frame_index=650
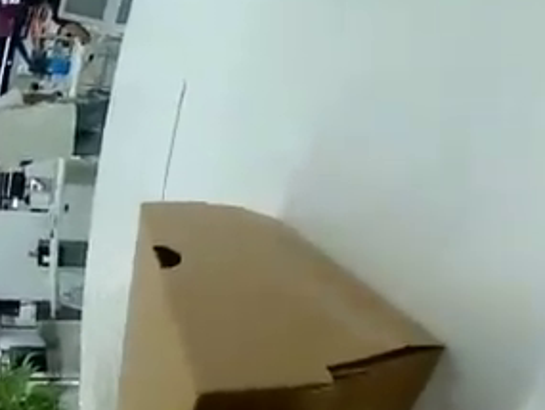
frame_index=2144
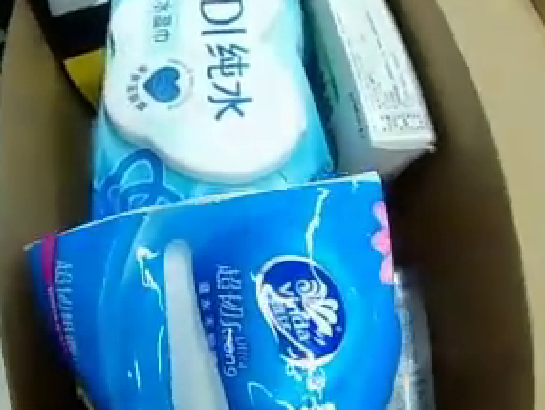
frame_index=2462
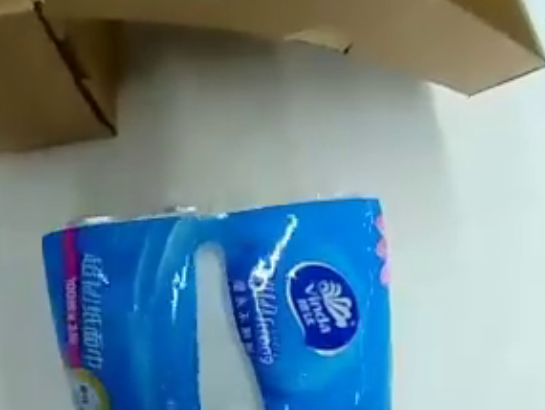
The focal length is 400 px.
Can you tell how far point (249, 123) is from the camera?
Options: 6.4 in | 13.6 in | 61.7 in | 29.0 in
6.4 in
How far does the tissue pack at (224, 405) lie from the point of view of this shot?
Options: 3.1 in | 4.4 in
3.1 in
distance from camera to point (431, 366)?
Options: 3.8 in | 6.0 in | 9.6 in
6.0 in
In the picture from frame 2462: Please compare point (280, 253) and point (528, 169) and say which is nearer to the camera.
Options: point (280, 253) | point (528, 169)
point (280, 253)
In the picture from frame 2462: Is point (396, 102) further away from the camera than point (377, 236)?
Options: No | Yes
Yes
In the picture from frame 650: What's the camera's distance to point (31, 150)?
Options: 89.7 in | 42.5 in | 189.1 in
89.7 in
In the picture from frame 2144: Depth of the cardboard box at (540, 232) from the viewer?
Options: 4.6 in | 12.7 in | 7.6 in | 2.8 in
4.6 in
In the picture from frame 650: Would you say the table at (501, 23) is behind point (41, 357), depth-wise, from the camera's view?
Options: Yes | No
No
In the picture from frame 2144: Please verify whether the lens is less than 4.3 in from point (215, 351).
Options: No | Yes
Yes
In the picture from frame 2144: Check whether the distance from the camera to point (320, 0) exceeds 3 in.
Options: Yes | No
Yes
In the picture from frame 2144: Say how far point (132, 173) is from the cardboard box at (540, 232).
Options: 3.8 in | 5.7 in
5.7 in
